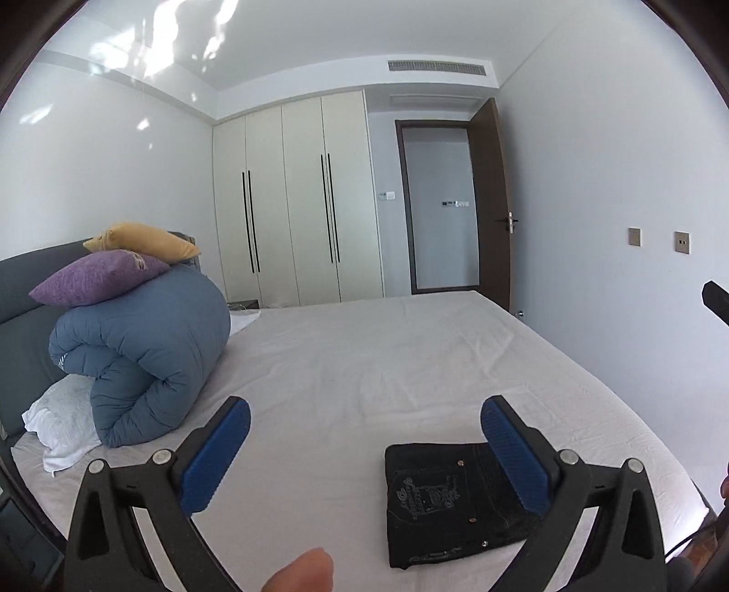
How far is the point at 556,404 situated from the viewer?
0.522 metres

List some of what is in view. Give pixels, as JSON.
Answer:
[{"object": "white pillow", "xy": [59, 419]}, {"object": "purple cushion", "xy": [96, 278]}, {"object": "pants", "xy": [456, 506]}, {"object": "yellow cushion", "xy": [146, 242]}, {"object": "blue duvet", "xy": [151, 351]}, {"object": "dark door", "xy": [490, 201]}]

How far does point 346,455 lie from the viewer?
21.02 inches

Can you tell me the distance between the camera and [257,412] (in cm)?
70.8

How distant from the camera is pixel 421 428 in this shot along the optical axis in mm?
585

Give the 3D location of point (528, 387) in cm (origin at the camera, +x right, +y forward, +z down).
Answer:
(44.0, 61.9, 19.7)

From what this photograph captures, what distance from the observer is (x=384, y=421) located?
2.060ft

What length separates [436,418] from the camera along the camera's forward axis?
0.608m

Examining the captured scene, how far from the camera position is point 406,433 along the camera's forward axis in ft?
1.895

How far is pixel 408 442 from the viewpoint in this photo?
54.7 centimetres
